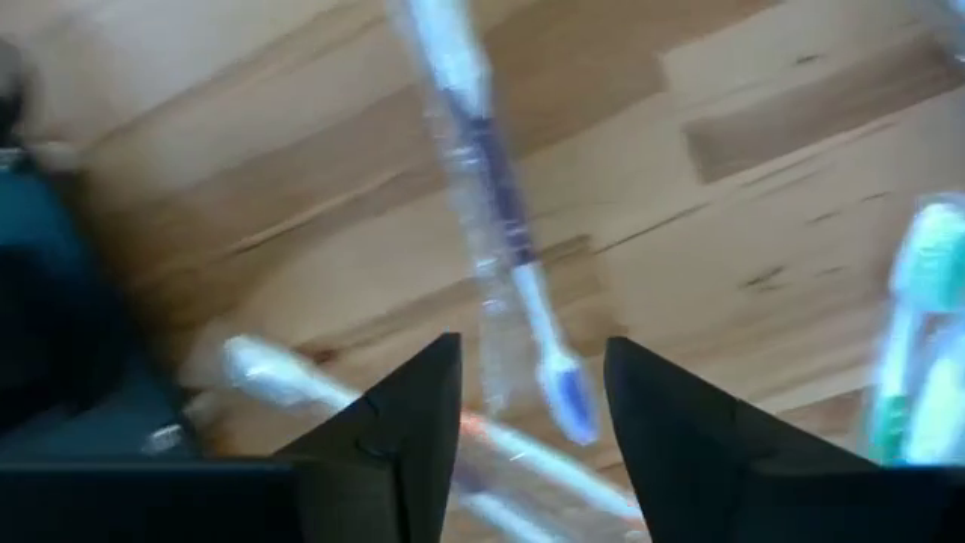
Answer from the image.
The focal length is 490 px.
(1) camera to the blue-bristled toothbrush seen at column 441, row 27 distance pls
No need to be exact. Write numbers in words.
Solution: Fifteen centimetres
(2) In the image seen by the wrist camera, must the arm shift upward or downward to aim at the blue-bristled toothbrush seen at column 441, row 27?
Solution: Up
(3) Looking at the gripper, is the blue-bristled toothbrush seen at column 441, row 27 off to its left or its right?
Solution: Left
